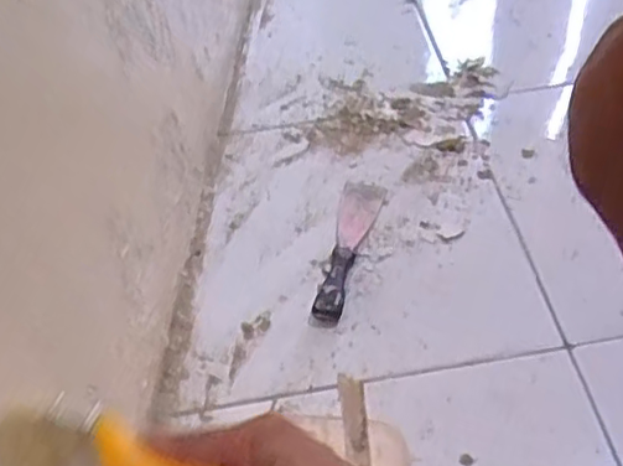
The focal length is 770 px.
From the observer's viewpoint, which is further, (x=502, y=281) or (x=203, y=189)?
(x=203, y=189)

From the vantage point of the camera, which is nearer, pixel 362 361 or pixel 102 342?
pixel 102 342

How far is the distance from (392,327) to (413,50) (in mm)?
500

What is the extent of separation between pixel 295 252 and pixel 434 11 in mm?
607

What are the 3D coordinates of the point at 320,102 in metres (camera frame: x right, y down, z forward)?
(0.012, -0.177, 1.056)

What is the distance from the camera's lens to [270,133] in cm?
101.3

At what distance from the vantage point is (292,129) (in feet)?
3.33

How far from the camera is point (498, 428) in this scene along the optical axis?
2.239ft

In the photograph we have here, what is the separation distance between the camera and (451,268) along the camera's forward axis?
81.3 centimetres

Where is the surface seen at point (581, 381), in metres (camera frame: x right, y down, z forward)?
(0.250, 0.137, 0.703)

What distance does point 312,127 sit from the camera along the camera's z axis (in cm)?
101.7

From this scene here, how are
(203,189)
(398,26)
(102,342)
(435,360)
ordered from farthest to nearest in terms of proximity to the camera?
(398,26) > (203,189) > (435,360) > (102,342)

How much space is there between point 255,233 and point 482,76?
0.40 metres

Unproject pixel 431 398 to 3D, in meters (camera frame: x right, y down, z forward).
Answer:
(0.111, 0.152, 0.707)

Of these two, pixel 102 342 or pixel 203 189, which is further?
pixel 203 189

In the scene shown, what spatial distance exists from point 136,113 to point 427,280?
33.5cm

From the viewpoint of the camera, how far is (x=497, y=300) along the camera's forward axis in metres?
0.78

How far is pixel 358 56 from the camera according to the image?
111.0 cm

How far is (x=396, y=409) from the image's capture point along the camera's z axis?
0.70 metres

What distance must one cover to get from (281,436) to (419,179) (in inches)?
22.72

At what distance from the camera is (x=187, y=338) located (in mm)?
781

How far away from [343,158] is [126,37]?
34.7cm

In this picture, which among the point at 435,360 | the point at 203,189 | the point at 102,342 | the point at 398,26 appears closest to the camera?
the point at 102,342
